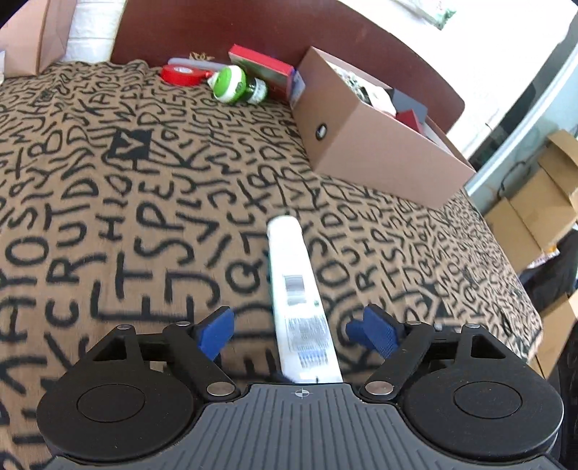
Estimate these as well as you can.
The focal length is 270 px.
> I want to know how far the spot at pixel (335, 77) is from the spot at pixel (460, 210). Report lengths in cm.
around 47.7 cm
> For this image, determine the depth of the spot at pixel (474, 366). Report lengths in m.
around 0.060 m
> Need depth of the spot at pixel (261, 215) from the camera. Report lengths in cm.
around 24.6 cm
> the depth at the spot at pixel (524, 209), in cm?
around 100.5 cm
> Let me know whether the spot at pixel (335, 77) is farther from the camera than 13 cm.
yes
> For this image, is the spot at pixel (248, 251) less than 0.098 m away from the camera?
no
